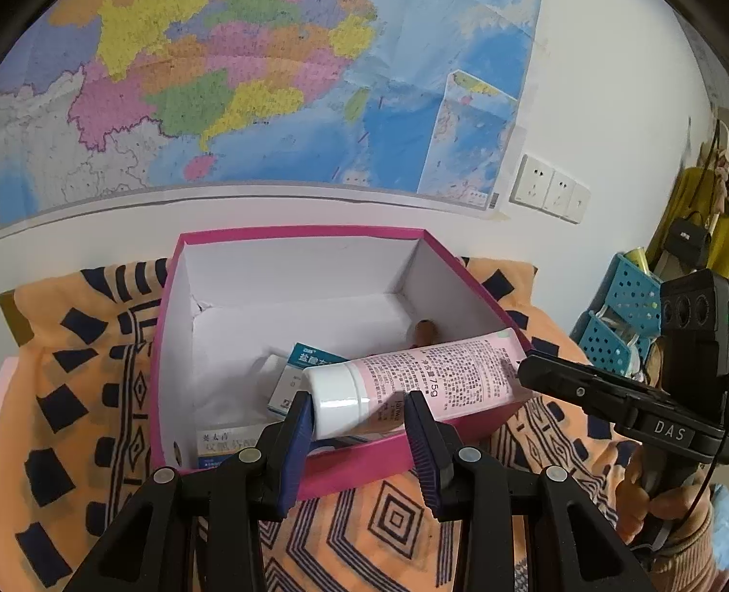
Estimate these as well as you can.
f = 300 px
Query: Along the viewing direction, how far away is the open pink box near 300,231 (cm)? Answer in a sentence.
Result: Measured from the camera, the open pink box near 300,231 is 31.4 cm away.
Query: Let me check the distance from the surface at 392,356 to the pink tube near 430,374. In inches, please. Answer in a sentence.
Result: Going straight from the surface at 392,356 to the pink tube near 430,374 covers 0.8 in.
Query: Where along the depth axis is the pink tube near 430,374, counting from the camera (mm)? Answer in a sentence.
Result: The distance between the lens and the pink tube near 430,374 is 135 mm.
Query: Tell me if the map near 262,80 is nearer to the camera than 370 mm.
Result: yes
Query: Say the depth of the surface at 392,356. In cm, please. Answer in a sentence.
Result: Seen from the camera, the surface at 392,356 lies at a depth of 14.0 cm.
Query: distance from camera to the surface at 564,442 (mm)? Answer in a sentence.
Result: The camera sees the surface at 564,442 at a depth of 267 mm.
